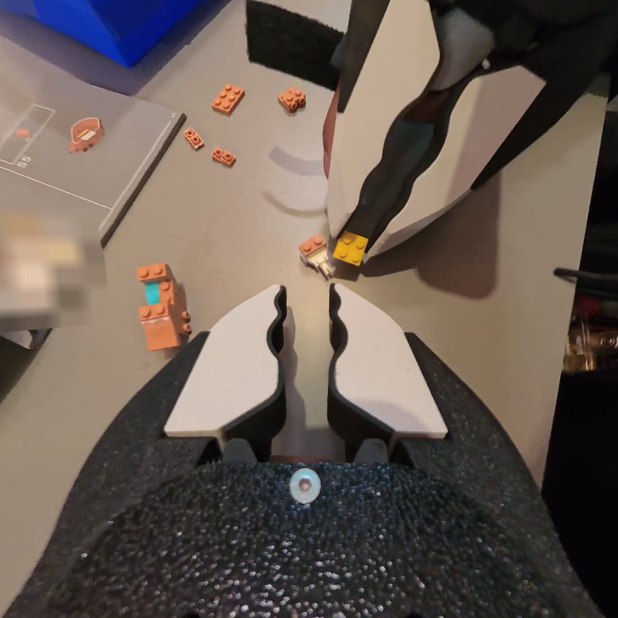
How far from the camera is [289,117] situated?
20.1 centimetres

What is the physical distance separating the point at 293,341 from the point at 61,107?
0.268 meters

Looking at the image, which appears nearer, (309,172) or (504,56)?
(504,56)

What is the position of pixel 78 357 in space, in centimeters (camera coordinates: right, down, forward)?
(-14.3, 3.0, 16.1)

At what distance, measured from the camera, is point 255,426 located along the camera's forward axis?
0.068m

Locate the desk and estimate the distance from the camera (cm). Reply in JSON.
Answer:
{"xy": [207, 227], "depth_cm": 18.1}

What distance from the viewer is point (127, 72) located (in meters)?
0.219

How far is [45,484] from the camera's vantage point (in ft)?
0.473

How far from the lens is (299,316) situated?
0.534ft

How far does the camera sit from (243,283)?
0.170 meters

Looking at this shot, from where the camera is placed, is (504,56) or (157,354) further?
(157,354)

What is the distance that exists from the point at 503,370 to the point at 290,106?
9.15 inches

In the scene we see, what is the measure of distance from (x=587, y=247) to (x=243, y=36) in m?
0.318

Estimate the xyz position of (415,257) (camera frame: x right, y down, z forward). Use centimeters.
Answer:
(7.0, -3.3, 16.9)

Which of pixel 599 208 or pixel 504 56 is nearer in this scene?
pixel 504 56

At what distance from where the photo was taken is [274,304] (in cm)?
10.9

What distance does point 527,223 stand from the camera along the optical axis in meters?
0.171

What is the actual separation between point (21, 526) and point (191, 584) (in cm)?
18.7
